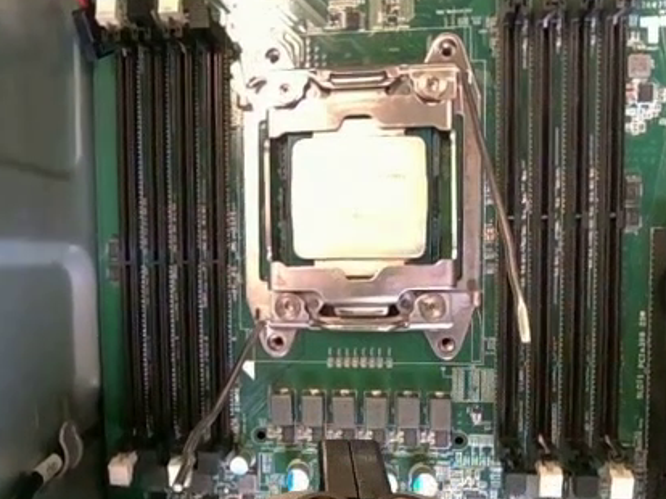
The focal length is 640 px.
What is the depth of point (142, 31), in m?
0.20
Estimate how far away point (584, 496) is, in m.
0.19
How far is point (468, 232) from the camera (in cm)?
20.3
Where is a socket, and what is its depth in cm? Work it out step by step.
Location: (269, 221)
Endpoints: (365, 67), (367, 330)
Apparent size = √((367 - 365)² + (330 - 67)²) = 263 px
Physical size ≈ 8.4 cm
Distance from the camera = focal length · physical size / apparent size = 640 · 8.4 / 263 = 20.4 cm
